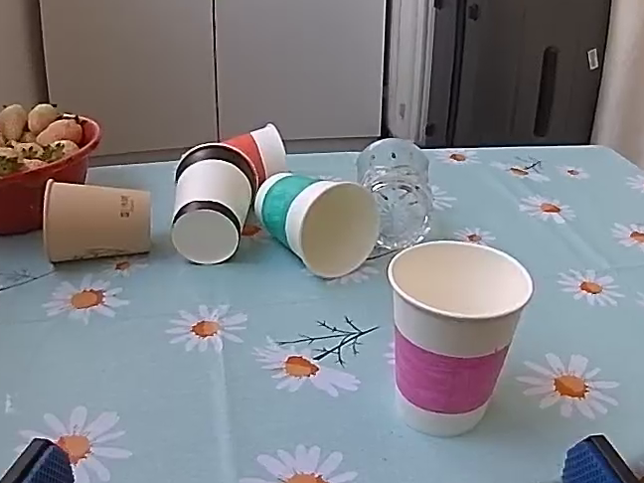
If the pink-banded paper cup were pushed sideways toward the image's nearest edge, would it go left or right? Right.
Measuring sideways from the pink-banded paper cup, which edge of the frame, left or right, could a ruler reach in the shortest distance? Right.
